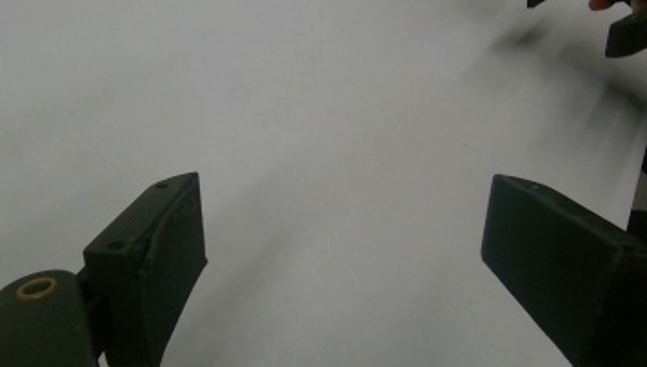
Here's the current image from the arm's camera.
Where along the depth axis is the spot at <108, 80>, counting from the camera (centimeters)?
17.8cm
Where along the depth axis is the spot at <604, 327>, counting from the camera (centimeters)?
7.3cm
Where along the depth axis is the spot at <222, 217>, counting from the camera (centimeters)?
16.6cm
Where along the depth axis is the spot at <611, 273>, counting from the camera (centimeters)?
7.0cm
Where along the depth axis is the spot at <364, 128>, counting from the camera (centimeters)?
22.0cm
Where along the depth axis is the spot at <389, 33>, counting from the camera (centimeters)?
27.3cm
